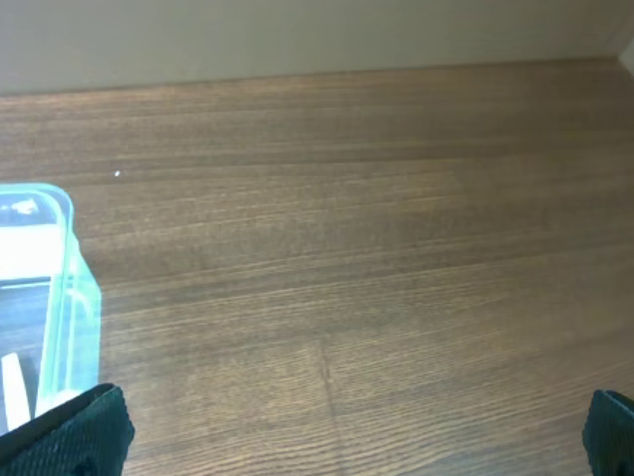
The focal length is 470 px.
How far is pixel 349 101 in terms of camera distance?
1.608 feet

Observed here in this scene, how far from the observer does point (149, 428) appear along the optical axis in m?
0.308

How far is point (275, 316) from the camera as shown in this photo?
1.168ft

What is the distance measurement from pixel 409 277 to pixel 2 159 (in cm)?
35.0

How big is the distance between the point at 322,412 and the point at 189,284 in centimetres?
13.6

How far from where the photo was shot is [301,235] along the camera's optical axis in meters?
0.396

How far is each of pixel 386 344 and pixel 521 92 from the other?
36.0 centimetres

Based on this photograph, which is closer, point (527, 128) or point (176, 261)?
point (176, 261)

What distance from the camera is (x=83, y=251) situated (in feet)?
1.217

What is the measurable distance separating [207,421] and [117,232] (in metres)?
0.165

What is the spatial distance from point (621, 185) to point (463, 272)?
8.87 inches

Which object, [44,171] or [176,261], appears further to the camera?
[44,171]

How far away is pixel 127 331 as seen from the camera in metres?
0.341

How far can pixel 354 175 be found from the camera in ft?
1.433

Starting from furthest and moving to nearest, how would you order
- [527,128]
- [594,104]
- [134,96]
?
[594,104] > [527,128] > [134,96]

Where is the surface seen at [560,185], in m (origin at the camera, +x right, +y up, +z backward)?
(0.247, 0.053, -0.457)

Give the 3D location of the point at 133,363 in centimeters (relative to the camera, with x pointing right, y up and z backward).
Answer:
(-12.3, -8.5, -32.9)

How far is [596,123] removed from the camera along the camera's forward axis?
51.7 cm

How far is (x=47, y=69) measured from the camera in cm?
43.4

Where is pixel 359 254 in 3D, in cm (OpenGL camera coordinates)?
(3.6, -1.3, -39.2)

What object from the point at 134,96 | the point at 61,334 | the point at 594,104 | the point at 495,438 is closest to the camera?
the point at 61,334

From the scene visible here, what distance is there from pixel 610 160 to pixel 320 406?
406 millimetres

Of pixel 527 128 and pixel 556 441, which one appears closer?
pixel 556 441
